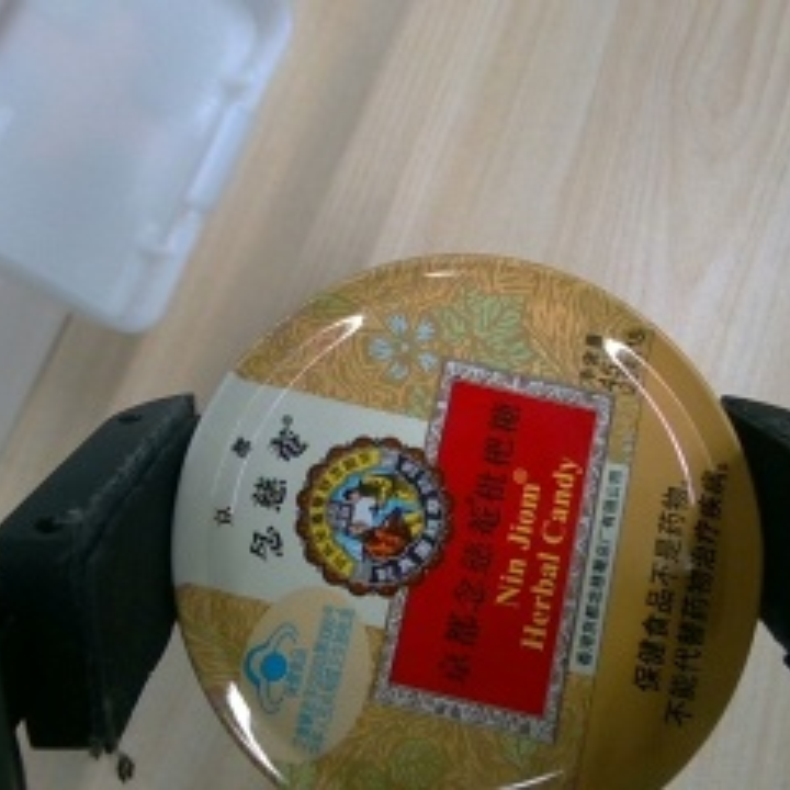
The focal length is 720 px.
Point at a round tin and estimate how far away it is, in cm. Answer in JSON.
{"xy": [465, 538], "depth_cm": 7.9}
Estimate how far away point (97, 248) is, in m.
0.111
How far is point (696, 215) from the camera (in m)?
0.188
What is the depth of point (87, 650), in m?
0.067
